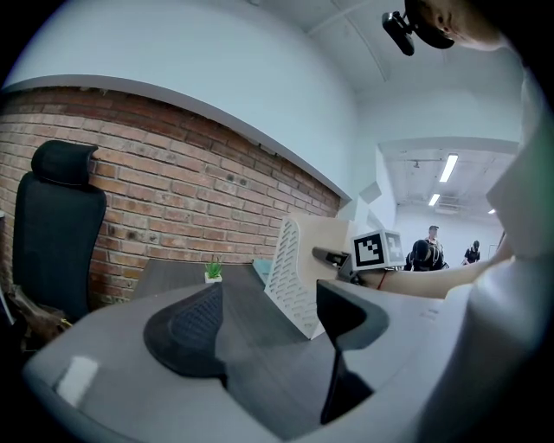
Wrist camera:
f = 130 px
Question: Can you tell if pixel column 265, row 119 is more than 37 inches away from the camera?
Answer: No.

Question: Can you tell if pixel column 241, row 285 is more than 40 inches away from the camera?
Answer: No.

Question: Can you tell if the folder at column 322, row 232 is more than 6 inches away from the camera?
Answer: Yes.

